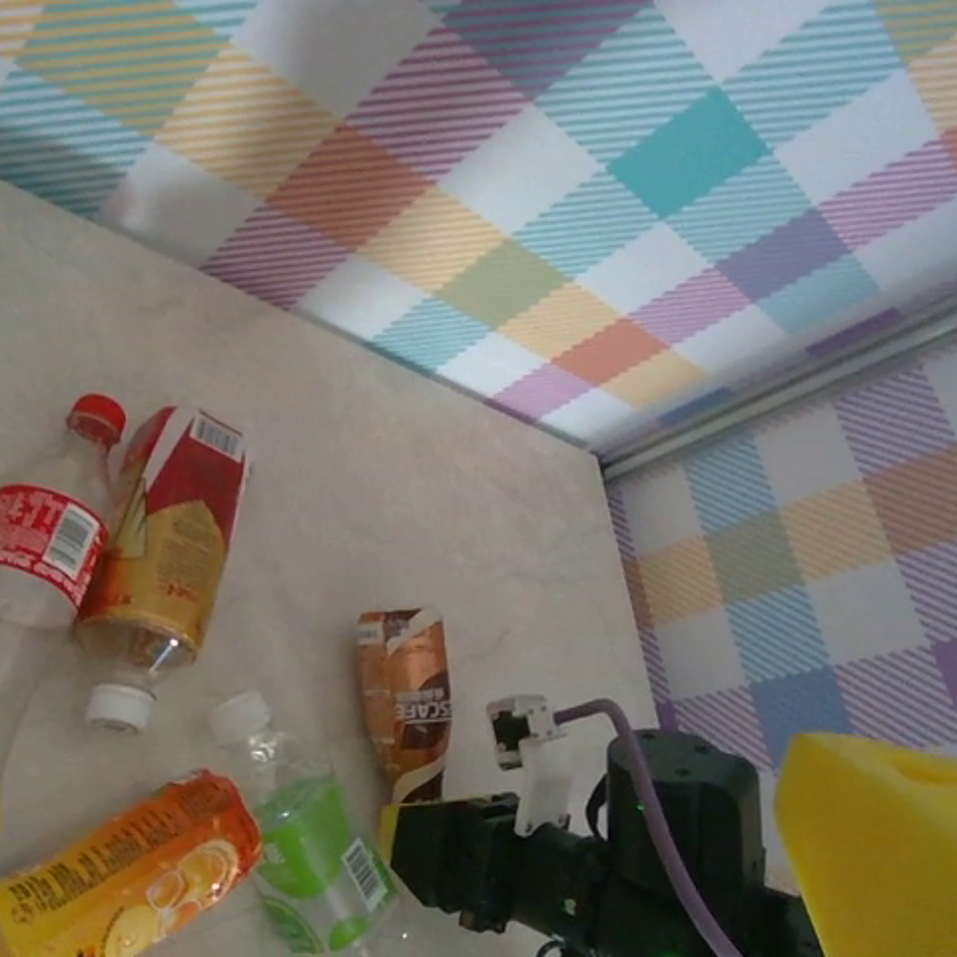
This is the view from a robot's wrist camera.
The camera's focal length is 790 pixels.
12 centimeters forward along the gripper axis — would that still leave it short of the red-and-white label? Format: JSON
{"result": true}

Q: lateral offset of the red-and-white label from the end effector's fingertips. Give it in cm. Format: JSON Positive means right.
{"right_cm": -16.3}

